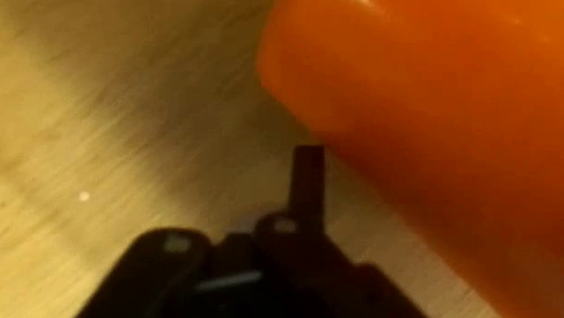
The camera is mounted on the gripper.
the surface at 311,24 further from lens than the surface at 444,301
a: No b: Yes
a
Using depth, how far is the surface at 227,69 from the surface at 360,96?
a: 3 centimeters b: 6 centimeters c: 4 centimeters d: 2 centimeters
b
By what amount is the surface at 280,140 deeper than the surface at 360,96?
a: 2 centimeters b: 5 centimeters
b
